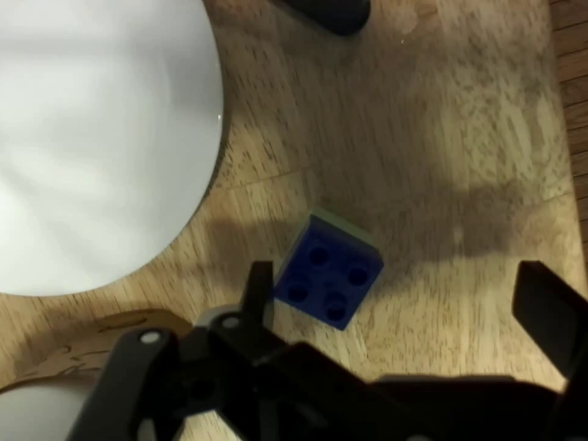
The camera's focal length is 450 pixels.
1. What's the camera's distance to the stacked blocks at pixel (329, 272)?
6.7in
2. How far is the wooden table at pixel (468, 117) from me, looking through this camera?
7.4in
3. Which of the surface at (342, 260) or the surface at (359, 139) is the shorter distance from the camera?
the surface at (342, 260)
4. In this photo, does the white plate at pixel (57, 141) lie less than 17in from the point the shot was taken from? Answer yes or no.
yes
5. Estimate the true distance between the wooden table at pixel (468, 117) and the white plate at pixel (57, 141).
6.9in
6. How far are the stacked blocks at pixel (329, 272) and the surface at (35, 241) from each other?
5.4in
